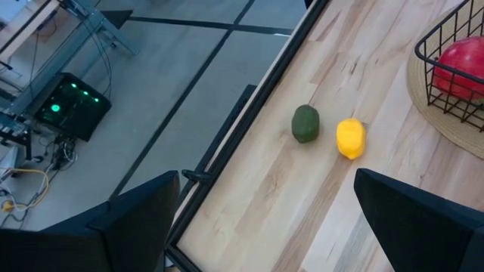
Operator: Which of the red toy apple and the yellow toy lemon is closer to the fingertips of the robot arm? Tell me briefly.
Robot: The closer one is the yellow toy lemon.
